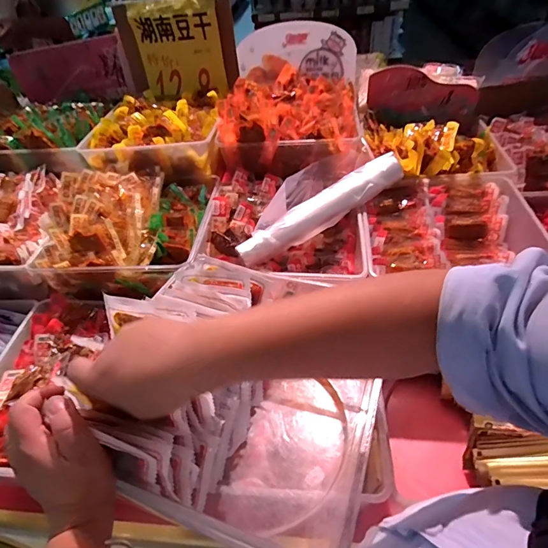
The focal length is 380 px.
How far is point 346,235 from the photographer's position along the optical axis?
2.536ft

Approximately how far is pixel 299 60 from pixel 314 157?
1.085ft

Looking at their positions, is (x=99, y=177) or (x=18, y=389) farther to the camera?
(x=99, y=177)

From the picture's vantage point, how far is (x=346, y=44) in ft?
3.049

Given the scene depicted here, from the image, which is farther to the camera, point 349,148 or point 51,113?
point 51,113

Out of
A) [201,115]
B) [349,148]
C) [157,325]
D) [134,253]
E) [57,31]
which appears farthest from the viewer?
[57,31]

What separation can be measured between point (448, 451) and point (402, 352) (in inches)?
17.56

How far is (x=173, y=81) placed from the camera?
3.277 feet

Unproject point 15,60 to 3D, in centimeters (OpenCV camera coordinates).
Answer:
(-68.9, -56.8, 101.3)

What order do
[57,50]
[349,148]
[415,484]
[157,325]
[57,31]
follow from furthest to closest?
[57,31], [57,50], [349,148], [415,484], [157,325]

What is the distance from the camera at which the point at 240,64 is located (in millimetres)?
982

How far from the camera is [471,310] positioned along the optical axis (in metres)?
0.233

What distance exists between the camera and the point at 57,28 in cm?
150.6

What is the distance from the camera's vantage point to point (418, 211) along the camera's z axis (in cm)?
75.0

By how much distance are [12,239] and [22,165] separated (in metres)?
0.256

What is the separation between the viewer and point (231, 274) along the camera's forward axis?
51.5 centimetres

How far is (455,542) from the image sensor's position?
0.711 feet

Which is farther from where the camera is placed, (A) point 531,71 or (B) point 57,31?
(B) point 57,31

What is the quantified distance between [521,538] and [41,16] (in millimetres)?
1982

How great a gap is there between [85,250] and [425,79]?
0.869m

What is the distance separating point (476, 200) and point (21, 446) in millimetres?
809

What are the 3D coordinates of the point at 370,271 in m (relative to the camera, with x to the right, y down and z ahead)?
(0.154, -0.004, 0.606)

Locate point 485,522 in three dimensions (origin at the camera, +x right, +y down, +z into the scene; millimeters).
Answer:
(122, 143, 219)
